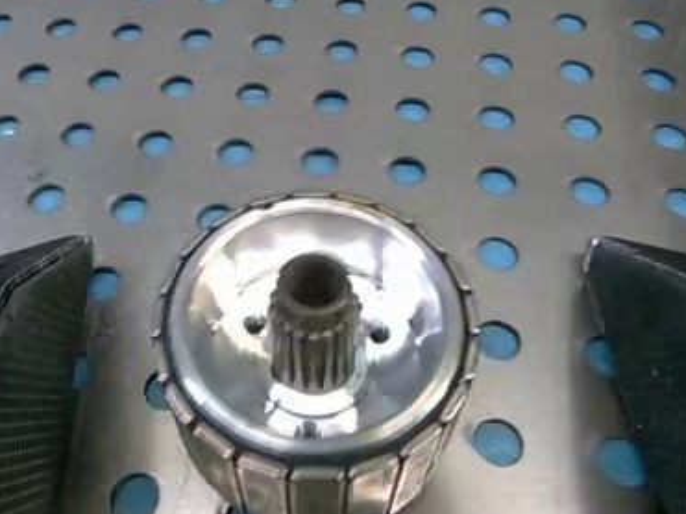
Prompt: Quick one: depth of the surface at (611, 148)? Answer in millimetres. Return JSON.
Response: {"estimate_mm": 131}

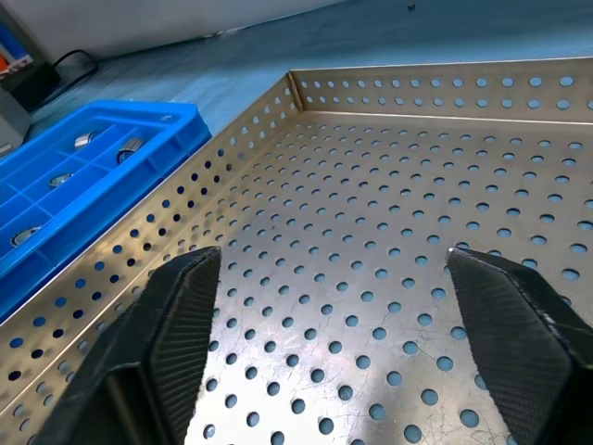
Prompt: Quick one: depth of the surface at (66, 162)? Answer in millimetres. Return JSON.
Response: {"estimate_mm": 362}

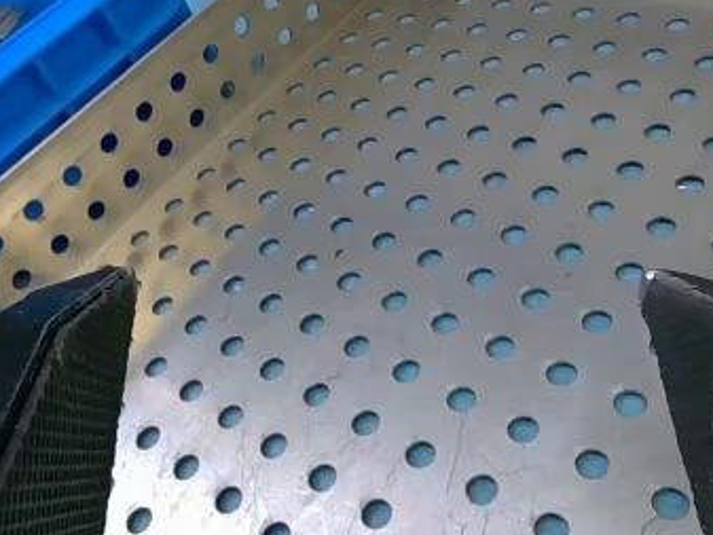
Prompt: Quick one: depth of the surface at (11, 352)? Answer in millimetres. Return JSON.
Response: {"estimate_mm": 74}

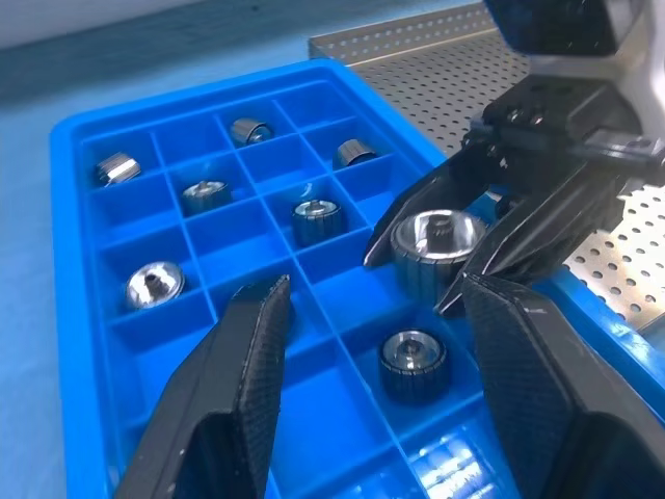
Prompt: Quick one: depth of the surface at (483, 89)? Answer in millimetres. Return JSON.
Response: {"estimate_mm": 420}

